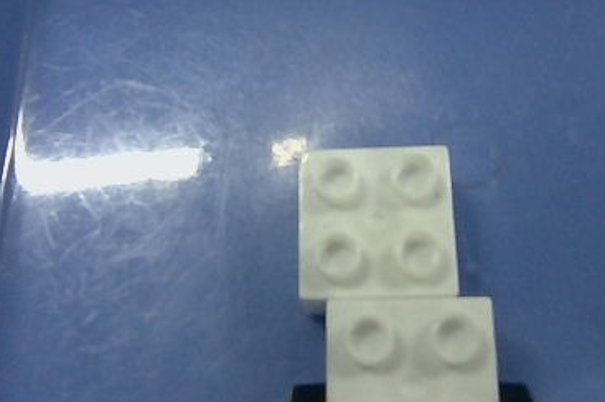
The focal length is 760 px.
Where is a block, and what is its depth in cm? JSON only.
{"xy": [412, 391], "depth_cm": 14.3}
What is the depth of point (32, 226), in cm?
17.7
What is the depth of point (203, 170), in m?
0.182
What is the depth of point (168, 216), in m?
0.178
